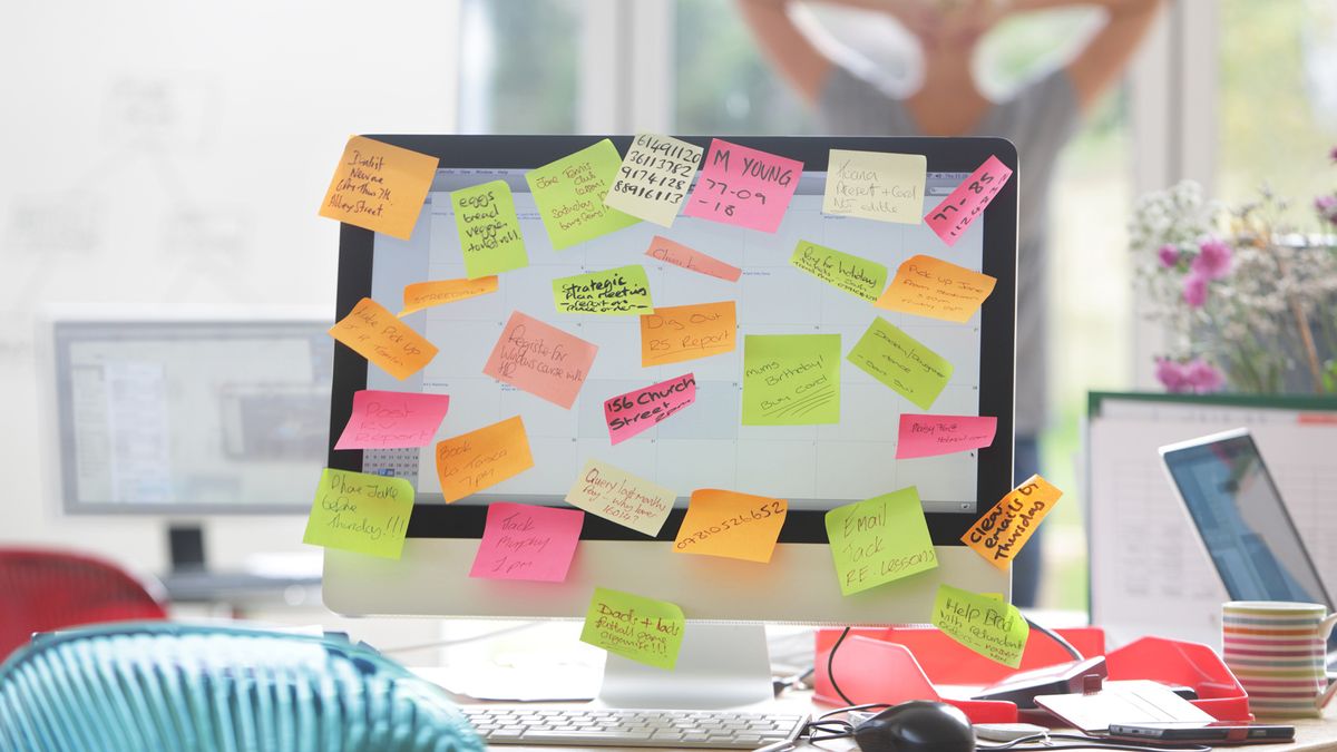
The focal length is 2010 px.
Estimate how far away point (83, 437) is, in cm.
196.0
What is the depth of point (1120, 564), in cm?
187.6
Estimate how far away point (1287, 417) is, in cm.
184.4
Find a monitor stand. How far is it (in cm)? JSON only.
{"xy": [696, 672], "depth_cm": 155.3}
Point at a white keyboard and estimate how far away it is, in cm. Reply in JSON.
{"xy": [631, 726], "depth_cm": 144.7}
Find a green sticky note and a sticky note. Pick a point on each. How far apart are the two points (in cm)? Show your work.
Green sticky note: pixel (880, 540), depth ≈ 151.1 cm
Sticky note: pixel (379, 186), depth ≈ 157.2 cm
Offset across the image ≈ 47.1 cm
Depth offset = 157.2 - 151.1 = 6.1 cm
Straight-line distance = sqrt(offset across the image^2 + depth offset^2) = sqrt(47.1^2 + 6.1^2) = 47.5 cm
